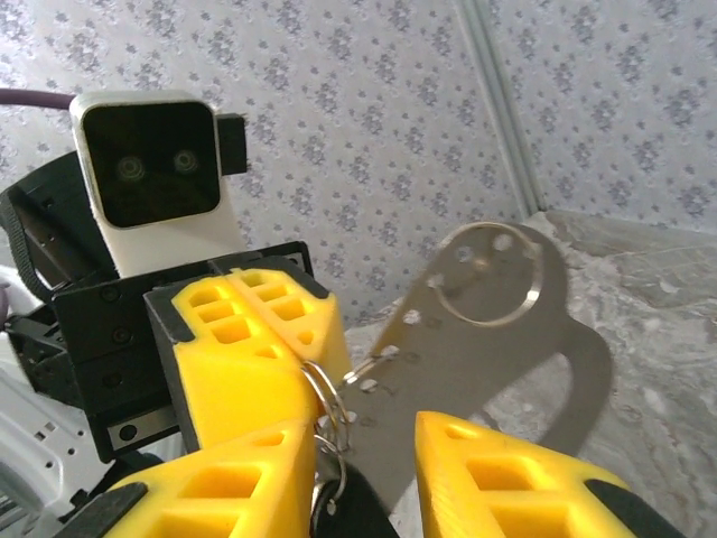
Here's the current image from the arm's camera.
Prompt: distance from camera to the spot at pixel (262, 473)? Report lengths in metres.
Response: 0.068

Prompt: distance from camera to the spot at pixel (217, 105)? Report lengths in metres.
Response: 0.666

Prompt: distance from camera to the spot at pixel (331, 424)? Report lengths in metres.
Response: 0.110

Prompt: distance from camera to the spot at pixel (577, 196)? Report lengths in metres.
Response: 0.786

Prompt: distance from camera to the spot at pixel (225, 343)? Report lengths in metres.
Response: 0.122

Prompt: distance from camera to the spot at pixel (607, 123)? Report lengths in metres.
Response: 0.651

